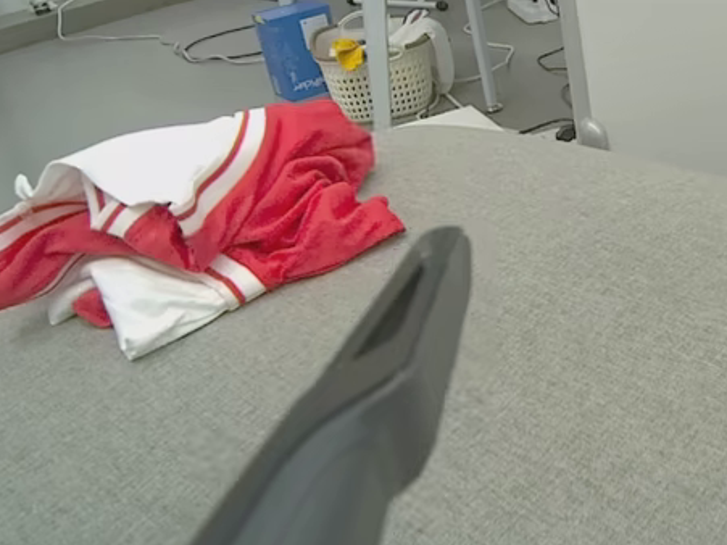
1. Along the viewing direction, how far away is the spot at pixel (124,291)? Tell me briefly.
Roughly 41.9 centimeters from the viewpoint.
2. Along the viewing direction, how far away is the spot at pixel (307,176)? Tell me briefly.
Roughly 44.9 centimeters from the viewpoint.
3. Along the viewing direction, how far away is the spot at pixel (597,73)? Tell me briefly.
Roughly 74.6 centimeters from the viewpoint.
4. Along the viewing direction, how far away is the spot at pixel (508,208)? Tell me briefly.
Roughly 43.3 centimeters from the viewpoint.
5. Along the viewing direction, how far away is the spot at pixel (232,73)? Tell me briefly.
Roughly 207.6 centimeters from the viewpoint.
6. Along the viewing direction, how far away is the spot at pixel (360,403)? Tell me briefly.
Roughly 8.5 centimeters from the viewpoint.
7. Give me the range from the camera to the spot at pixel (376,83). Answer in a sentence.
The spot at pixel (376,83) sits about 126.0 centimeters away.
